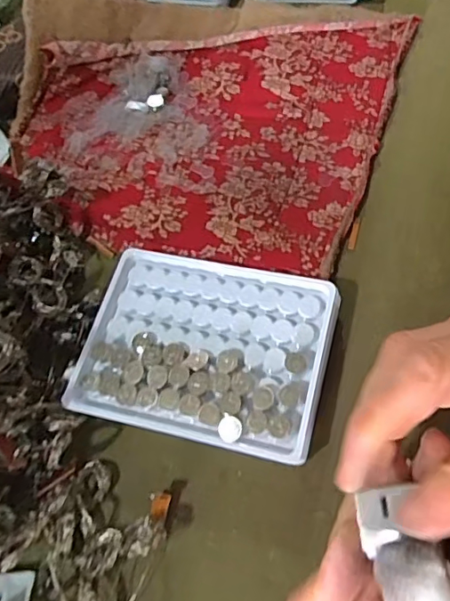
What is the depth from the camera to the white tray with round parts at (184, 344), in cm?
27.7
